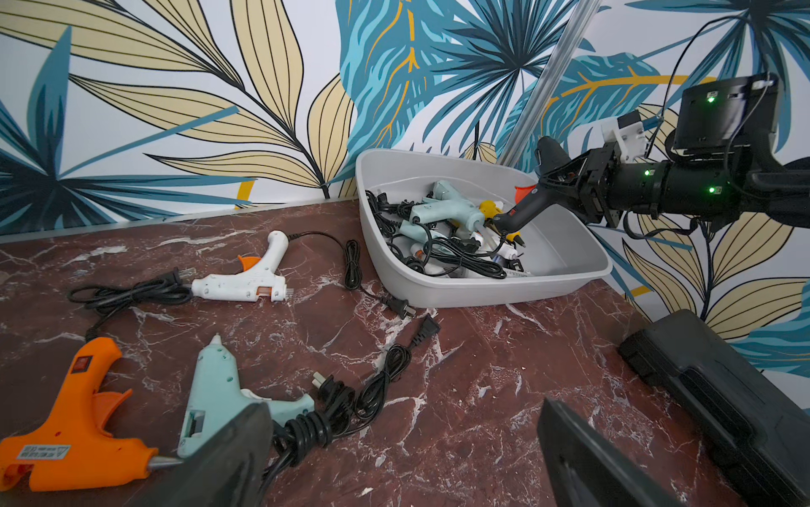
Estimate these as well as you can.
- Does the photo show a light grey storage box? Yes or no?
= yes
